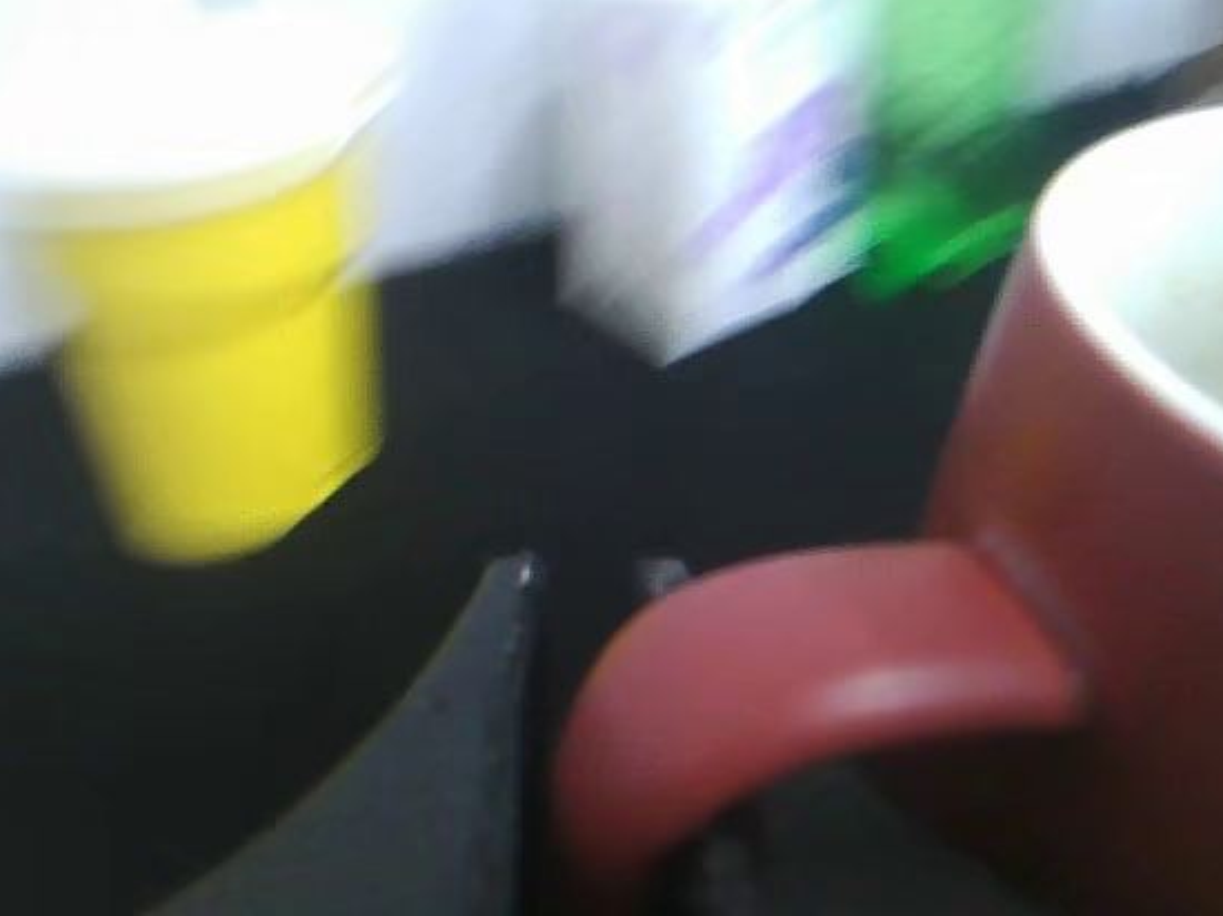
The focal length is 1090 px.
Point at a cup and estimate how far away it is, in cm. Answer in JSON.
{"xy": [183, 165], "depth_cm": 17.0}
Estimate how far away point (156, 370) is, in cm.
19.5
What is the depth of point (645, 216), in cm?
28.1
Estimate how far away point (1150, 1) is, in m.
0.447
